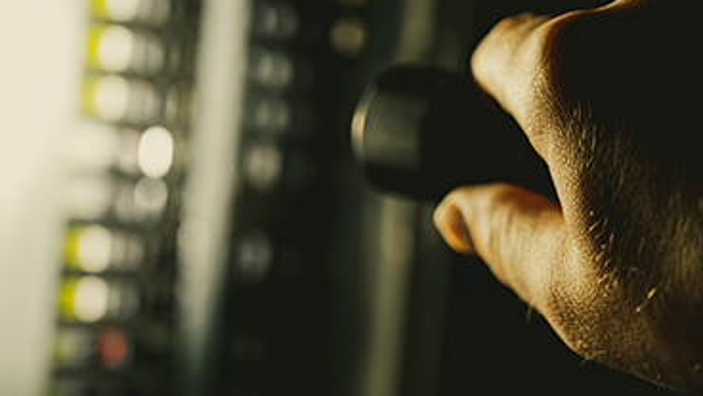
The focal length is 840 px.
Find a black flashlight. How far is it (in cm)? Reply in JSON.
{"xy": [440, 136], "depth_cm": 21.3}
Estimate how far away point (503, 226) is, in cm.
20.4
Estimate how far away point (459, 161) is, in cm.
21.5
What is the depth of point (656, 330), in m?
0.172
